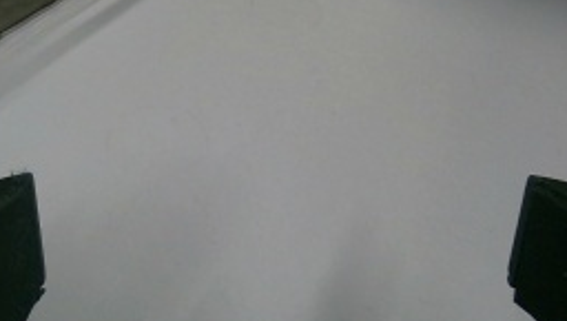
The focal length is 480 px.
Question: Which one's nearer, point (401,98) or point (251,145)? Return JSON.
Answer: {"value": "point (251,145)"}

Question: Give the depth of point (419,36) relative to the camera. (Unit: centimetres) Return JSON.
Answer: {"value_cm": 27.1}

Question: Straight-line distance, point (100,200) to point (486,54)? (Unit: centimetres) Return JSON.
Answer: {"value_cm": 21.4}

